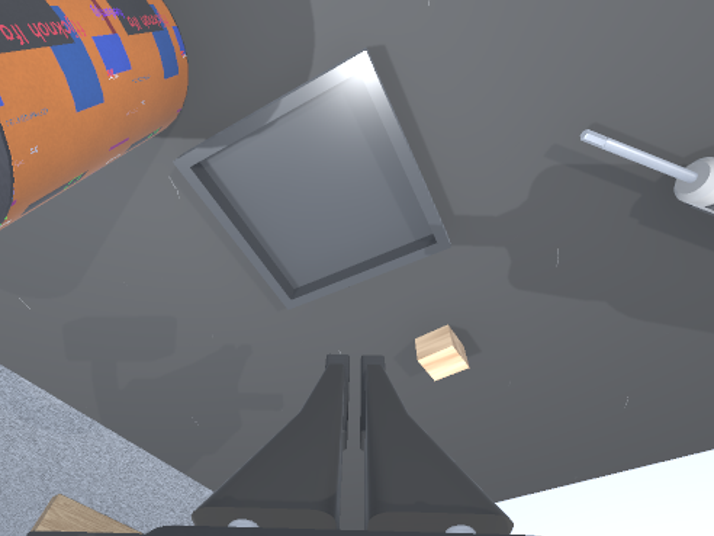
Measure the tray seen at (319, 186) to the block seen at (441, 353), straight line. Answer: 0.126 metres
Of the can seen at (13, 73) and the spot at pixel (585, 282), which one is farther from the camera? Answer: The spot at pixel (585, 282)
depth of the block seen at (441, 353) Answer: 0.240 metres
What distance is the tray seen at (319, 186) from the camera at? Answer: 0.197 metres
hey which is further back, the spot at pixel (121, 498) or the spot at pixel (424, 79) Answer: The spot at pixel (121, 498)
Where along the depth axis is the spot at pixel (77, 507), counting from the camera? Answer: 2.002 metres
